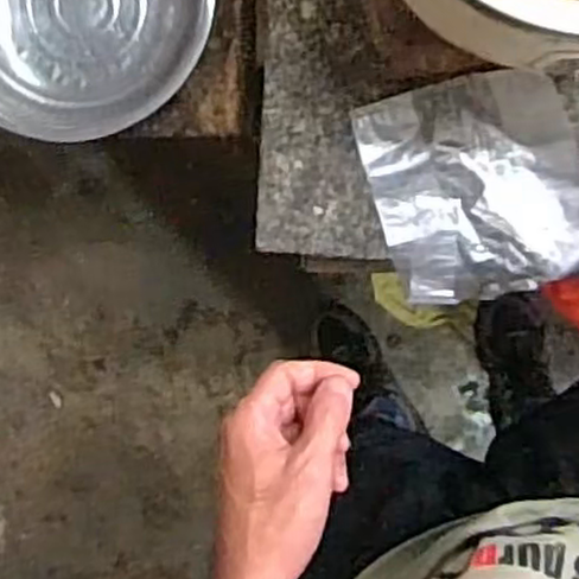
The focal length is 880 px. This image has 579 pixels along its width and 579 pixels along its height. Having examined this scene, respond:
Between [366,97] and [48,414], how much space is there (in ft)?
3.52

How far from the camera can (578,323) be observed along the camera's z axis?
4.435 feet

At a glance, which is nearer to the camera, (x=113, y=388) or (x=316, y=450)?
(x=316, y=450)

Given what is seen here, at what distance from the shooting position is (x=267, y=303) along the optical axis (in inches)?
58.89

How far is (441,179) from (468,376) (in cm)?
89.2

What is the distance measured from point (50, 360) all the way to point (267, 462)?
3.668 ft

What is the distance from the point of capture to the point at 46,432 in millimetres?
1553

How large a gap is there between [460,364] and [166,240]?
21.21 inches

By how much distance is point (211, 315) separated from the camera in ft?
4.95

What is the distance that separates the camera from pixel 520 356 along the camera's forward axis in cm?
144.3

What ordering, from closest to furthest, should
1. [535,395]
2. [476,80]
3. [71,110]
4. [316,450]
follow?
[316,450]
[476,80]
[71,110]
[535,395]

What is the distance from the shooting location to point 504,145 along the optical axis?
64.4 cm

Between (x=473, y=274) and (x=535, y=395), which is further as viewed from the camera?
(x=535, y=395)

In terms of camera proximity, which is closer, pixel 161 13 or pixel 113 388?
pixel 161 13

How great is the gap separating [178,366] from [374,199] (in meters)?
0.93

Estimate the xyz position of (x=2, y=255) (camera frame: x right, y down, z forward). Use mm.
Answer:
(-500, -60, 1513)

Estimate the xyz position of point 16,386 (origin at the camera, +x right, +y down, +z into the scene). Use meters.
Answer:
(-0.480, 0.167, 1.547)

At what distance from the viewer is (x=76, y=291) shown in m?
1.50

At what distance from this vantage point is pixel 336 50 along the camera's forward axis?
646 mm

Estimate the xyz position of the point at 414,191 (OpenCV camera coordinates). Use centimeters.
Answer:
(9.3, -7.4, 65.3)

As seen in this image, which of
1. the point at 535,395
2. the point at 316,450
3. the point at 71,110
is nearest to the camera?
the point at 316,450

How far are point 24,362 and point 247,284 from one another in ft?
1.37

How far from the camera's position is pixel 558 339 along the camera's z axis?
1412mm
